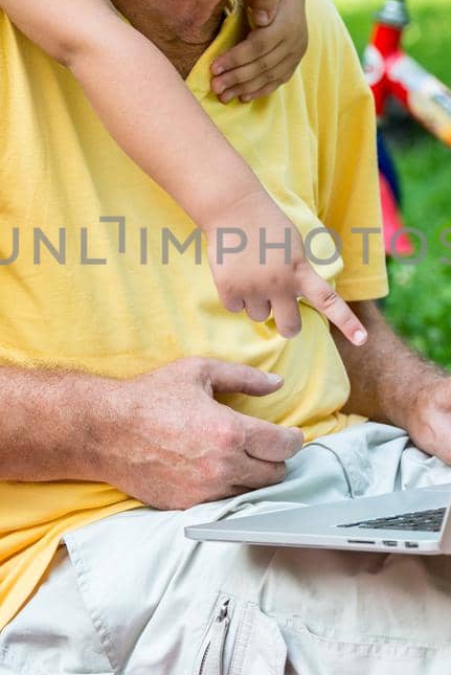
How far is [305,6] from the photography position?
297 cm

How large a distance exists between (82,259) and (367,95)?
2.43 feet

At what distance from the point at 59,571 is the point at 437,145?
5250 mm

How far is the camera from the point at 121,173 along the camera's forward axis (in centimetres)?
269

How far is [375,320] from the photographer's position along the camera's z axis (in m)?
3.17

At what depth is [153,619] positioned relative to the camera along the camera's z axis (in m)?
2.57

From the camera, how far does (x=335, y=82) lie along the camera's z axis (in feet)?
10.2

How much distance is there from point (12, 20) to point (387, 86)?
3019 millimetres

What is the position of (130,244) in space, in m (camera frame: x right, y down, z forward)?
(-0.13, -0.13, 2.68)

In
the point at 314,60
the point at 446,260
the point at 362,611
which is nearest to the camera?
the point at 362,611

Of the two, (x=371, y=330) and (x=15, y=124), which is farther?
(x=371, y=330)

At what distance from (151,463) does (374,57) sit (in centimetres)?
310

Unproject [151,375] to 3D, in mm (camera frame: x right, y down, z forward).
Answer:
(-99, 50, 2599)

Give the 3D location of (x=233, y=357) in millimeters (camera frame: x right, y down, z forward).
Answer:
(12, 28, 2739)

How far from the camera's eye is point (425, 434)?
2.99 metres

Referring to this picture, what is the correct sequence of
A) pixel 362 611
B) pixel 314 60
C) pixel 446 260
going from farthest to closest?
pixel 446 260 → pixel 314 60 → pixel 362 611

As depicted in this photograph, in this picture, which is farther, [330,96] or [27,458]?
[330,96]

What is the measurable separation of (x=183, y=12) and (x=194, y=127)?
0.35 metres

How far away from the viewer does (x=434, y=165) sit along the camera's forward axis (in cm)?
738

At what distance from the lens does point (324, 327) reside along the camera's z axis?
2.95 metres

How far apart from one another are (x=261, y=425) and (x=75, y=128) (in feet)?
1.58

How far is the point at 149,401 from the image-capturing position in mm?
2564

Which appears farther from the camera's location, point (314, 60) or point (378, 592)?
point (314, 60)
